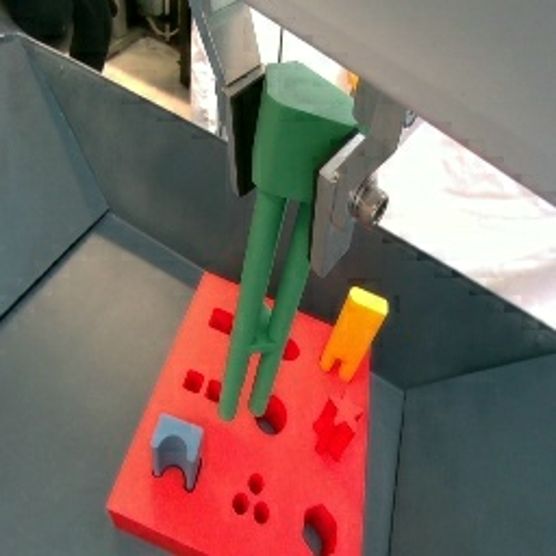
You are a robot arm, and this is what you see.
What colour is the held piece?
Green.
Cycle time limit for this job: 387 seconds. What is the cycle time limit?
387 seconds.
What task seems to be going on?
The gripper seems to be inserting a two-pronged piece into, or removing it from, a board with shaped holes.
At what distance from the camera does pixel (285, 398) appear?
~37.9 cm
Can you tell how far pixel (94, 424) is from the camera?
~37.2 cm
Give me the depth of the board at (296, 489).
~33.2 cm
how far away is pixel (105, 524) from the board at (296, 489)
~18.8 cm
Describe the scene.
A gripper holds a green piece with two long prongs above a red board with variously shaped holes. A yellow piece, a blue-grey arched piece and a red star-shaped piece are also on the board. The board sits in a dark grey bin, with a bright, cluttered background beyond its wall.
